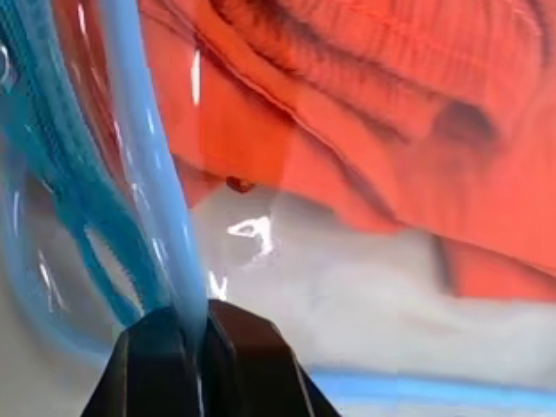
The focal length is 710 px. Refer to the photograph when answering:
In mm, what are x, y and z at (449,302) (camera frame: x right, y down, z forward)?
(42, 24, 185)

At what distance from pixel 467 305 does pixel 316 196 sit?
6.1cm

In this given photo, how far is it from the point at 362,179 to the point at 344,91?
0.020 metres

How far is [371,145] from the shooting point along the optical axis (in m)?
0.153

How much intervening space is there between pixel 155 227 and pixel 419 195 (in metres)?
0.091

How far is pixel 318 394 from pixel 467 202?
0.111 meters

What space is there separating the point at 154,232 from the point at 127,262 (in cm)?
1.0

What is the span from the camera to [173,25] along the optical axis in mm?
119

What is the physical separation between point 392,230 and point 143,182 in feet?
0.289

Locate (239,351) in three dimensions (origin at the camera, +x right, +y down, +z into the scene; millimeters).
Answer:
(-4, 16, 76)

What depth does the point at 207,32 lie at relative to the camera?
12.4 cm

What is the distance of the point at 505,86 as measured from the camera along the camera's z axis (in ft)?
0.564

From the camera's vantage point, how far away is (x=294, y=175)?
0.144 meters

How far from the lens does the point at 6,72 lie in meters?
0.100

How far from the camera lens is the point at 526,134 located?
0.182 m

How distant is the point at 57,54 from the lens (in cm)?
9.4

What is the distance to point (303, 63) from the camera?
13.7cm

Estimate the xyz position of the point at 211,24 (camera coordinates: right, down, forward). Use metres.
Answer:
(-0.012, -0.032, 0.125)
